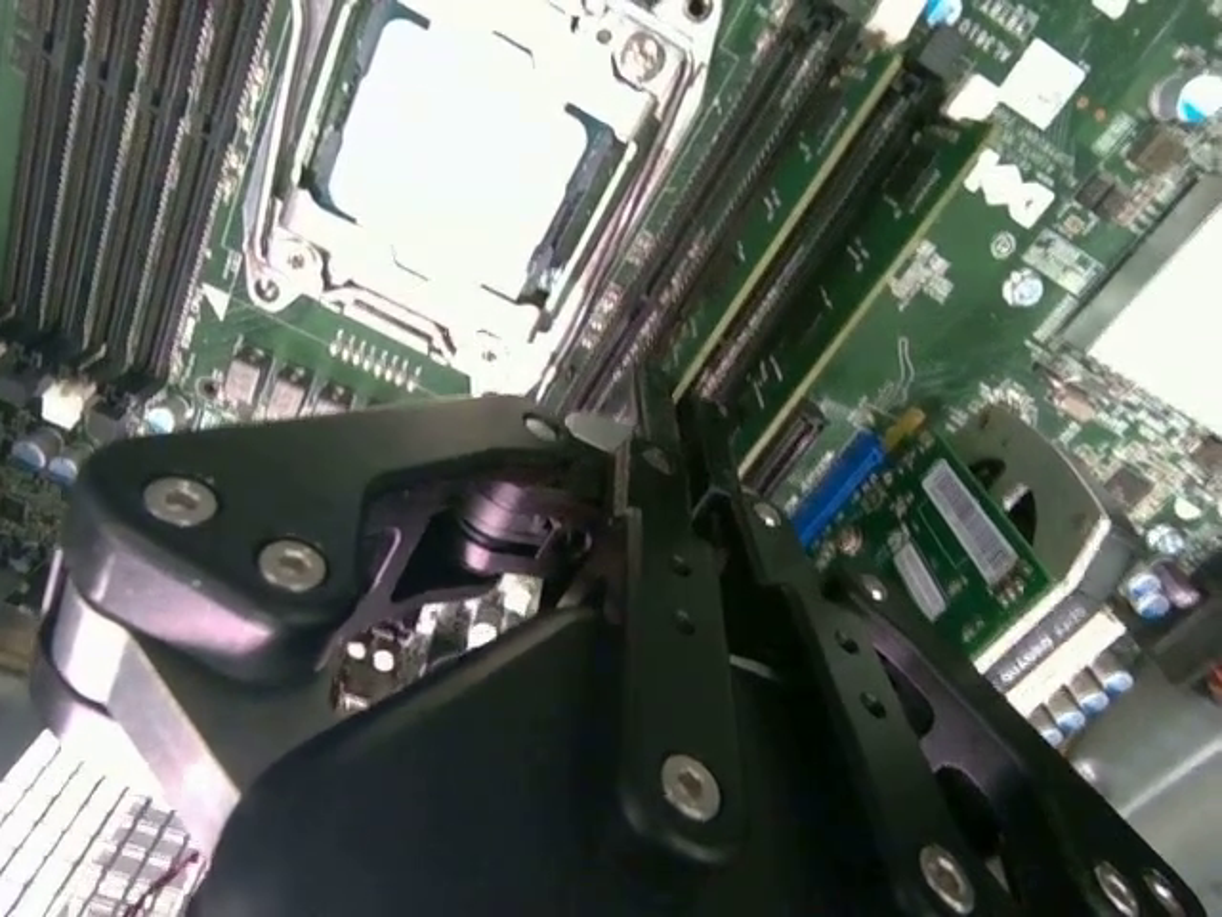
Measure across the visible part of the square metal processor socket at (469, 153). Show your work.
Real span ≈ 7.5 cm
Edge pixels: (282, 80), (636, 219)
Apparent span = √((636 − 282)² + (219 − 80)²) = 380 px
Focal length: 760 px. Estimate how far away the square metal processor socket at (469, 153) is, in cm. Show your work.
Distance from the camera = focal length × real span / apparent span = 760 × 7.5 / 380 = 15.0 cm
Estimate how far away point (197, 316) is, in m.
0.175
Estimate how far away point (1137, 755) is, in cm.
21.7
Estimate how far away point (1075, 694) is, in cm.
22.4
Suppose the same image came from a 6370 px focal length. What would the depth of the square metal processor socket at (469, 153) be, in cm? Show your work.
Distance from the camera = focal length × real span / apparent span = 6370 × 7.5 / 380 = 125.7 cm
